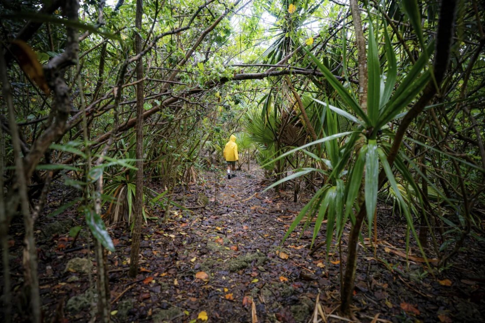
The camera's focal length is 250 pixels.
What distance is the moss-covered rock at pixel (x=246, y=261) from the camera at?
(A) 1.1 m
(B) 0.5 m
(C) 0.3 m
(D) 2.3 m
D
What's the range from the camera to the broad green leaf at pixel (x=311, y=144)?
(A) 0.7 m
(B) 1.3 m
B
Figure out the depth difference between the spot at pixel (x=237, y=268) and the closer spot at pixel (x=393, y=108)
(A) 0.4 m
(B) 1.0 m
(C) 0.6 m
B
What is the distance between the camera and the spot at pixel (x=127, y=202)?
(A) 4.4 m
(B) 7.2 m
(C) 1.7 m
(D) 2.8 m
D
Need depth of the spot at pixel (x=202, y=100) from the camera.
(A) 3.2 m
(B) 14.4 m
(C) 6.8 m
A
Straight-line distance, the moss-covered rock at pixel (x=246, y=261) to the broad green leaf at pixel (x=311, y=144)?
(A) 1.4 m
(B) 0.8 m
A
